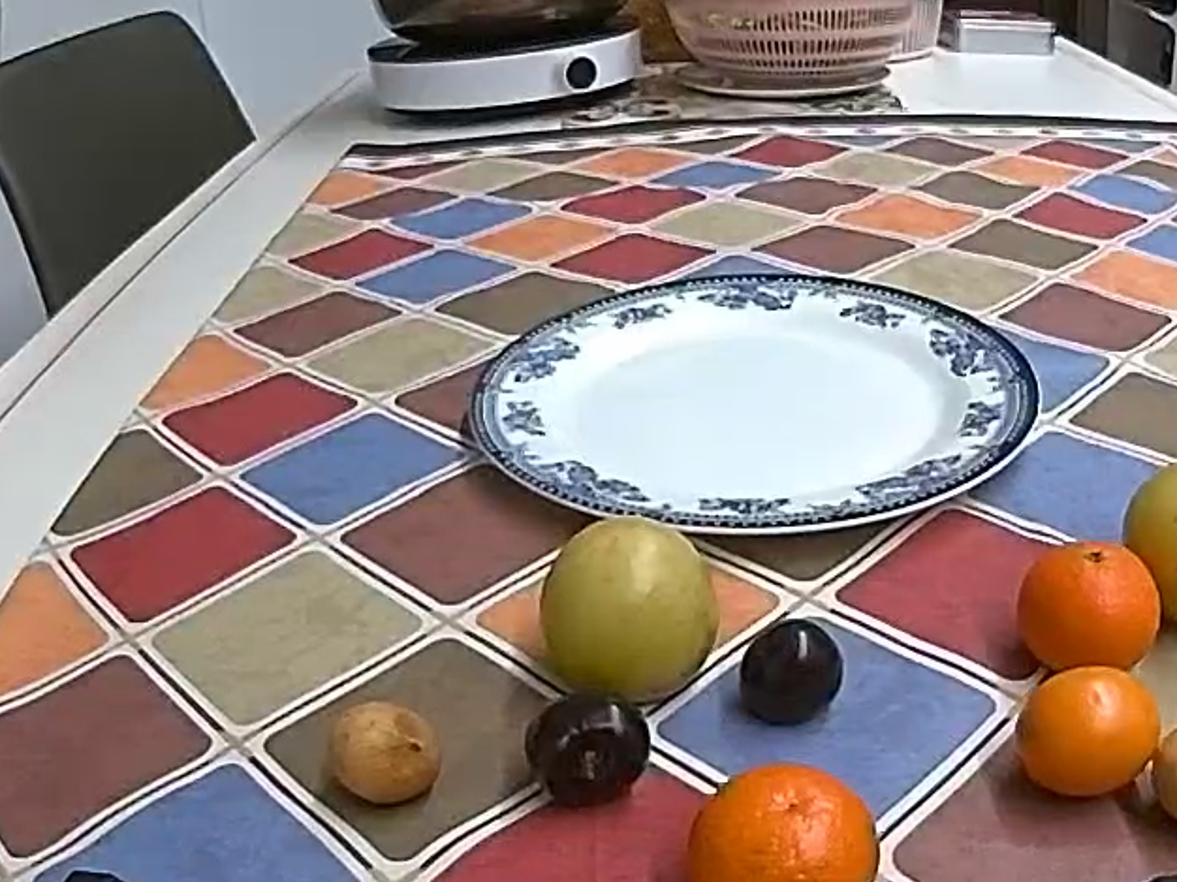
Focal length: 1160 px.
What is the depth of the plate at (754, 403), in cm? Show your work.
Actual span ≈ 21.6 cm
Edge pixels: (470, 402), (1036, 402)
Apparent span = 1036 - 470 = 566 px
Distance from the camera = focal length · actual span / apparent span = 1160 · 21.6 / 566 = 44.3 cm
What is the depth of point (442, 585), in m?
0.37
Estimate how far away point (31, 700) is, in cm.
32.8
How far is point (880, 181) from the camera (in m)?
0.71
